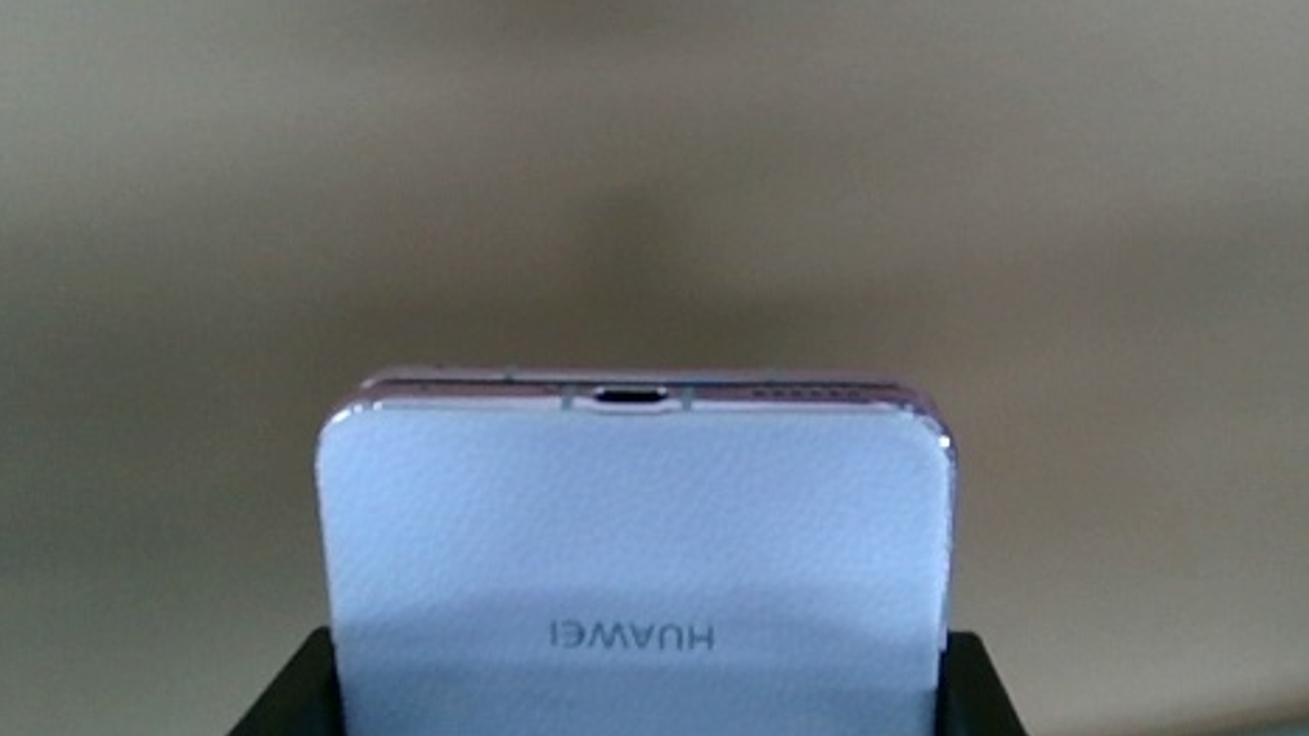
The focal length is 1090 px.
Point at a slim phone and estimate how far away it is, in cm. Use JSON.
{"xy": [639, 608], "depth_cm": 12.7}
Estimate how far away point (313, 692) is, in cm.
13.4
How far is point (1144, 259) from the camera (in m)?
0.316
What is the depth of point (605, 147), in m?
0.272
